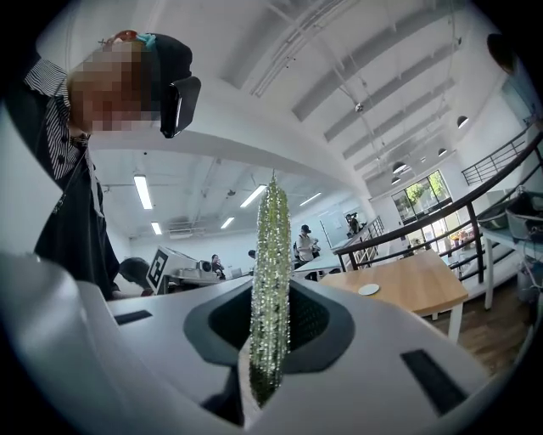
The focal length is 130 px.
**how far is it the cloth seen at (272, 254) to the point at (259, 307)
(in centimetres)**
3.1 cm

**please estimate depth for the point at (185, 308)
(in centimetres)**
5.2 cm

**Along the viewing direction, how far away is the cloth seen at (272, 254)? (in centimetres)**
7.2 cm

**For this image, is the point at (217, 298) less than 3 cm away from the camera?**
No

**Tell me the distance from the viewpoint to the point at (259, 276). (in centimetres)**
6.8 cm

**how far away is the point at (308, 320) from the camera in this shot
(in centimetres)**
6.2 cm

